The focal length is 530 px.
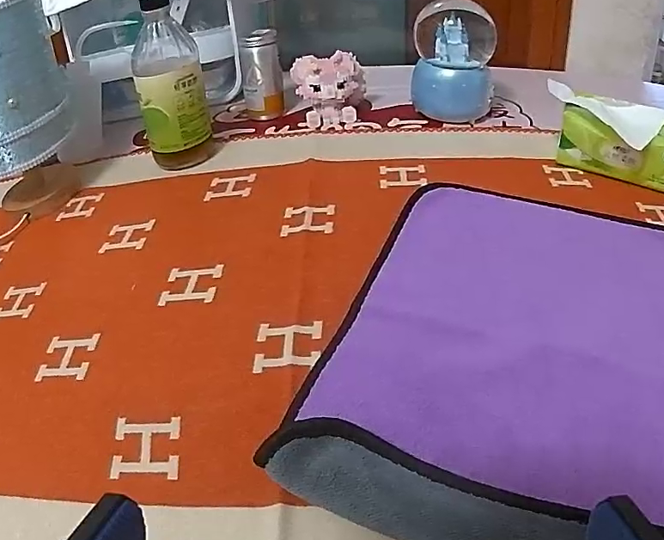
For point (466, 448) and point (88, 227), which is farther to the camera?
point (88, 227)

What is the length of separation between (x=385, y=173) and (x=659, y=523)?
1.328 ft

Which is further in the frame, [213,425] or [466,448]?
[213,425]

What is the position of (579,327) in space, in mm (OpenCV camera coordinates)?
(176, 37, 347)

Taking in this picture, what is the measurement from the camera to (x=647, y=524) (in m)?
0.083

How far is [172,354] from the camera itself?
14.26 inches

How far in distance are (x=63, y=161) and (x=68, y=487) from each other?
460 mm

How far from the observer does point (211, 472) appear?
0.946ft

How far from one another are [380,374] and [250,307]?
119 millimetres

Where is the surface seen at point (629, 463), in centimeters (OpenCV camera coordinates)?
(17.7, 11.0, 26.2)

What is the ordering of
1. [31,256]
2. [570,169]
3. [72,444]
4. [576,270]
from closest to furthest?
[72,444] → [576,270] → [31,256] → [570,169]

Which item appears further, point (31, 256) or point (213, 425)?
point (31, 256)

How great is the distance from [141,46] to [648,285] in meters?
0.528

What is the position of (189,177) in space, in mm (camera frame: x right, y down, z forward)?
(-155, -103, 560)

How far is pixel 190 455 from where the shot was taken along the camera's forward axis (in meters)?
0.298

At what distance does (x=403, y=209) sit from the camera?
1.520 feet

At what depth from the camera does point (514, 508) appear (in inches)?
9.26

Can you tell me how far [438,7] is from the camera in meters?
0.553

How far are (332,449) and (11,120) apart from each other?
0.454 meters

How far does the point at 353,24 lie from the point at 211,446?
0.757 m

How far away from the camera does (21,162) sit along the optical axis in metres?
0.481

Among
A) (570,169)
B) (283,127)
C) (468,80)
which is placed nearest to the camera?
(570,169)

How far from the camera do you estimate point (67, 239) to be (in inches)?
19.43
